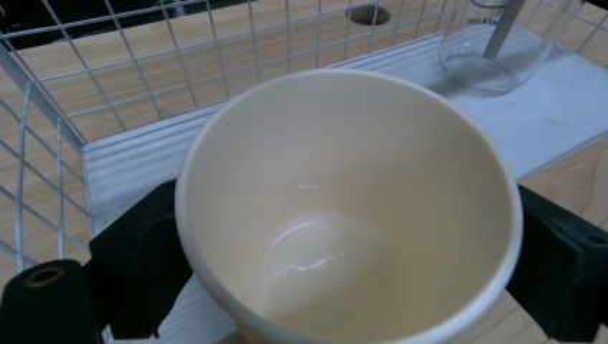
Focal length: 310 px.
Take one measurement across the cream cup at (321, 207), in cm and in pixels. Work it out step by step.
True span ~ 7.8 cm
Edges: (175, 207), (521, 207)
Apparent span = 521 - 175 = 346 px
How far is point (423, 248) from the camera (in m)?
0.100
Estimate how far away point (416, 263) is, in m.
0.101
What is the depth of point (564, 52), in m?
0.272
